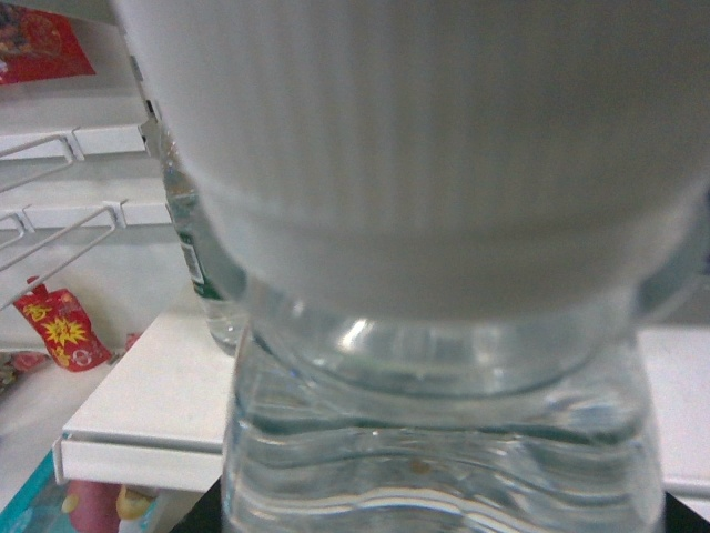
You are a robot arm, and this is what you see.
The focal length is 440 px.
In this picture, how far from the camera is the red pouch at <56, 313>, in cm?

68.2

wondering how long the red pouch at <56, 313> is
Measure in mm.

157

